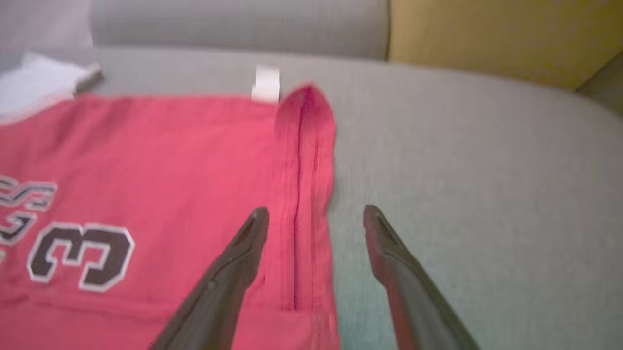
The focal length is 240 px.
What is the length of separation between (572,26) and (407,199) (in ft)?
1.12

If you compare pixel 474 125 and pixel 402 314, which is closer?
pixel 402 314

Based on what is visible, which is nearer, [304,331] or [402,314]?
[402,314]

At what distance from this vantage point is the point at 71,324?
0.14m

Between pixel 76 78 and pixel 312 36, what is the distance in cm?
32.3

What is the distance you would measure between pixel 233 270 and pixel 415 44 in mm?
418

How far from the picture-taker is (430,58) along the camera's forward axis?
1.164 ft

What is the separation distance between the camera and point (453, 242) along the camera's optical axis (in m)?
0.18

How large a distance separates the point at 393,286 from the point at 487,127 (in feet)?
0.78

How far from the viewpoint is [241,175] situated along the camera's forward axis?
19.2 centimetres

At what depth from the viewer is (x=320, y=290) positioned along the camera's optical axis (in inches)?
6.14

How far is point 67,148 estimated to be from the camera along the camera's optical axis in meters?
0.20

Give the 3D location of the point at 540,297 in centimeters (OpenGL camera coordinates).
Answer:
(16.1, -7.3, -16.3)

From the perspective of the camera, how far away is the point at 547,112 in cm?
25.6

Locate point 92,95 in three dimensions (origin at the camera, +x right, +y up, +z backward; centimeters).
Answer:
(-20.3, 9.2, -21.5)

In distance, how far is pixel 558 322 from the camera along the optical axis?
0.16 meters

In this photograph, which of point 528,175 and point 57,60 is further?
point 57,60

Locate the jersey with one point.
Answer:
(170,160)
